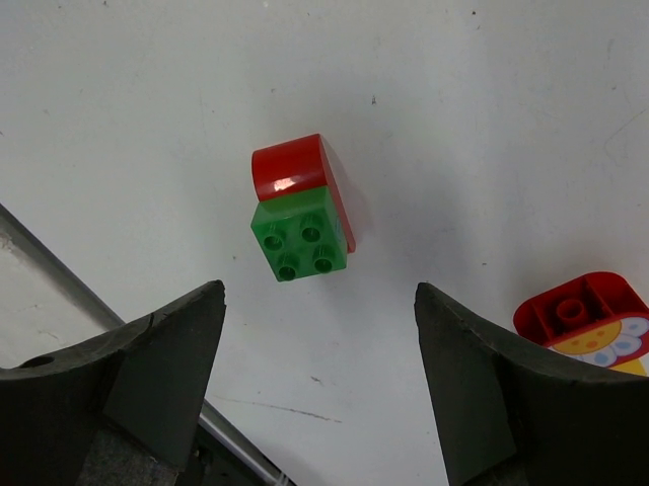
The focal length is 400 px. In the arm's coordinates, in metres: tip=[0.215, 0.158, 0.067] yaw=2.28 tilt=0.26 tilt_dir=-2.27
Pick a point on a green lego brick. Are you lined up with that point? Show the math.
Green lego brick: at (296, 227)
Spot straight below the gripper: (321, 261)
Gap right in the image ≈ -0.010 m
Gap up in the image ≈ 0.013 m
Image right, in the arm's axes = (cos(yaw), sin(yaw)) = (cos(2.28), sin(2.28)) = (-0.651, 0.759)
Image up, in the arm's axes = (-sin(yaw), cos(yaw)) = (-0.759, -0.651)
Move = gap right * image right + gap up * image up = -0.010 * (-0.651, 0.759) + 0.013 * (-0.759, -0.651) = (-0.003, -0.016) m
Goal = tip + move = (0.215, 0.158) + (-0.003, -0.016) = (0.212, 0.142) m
Length of the move = sqrt((-0.003)^2 + (-0.016)^2) = 0.016 m
Lined up (within 0.02 m)? 0.016 < 0.02, so yes
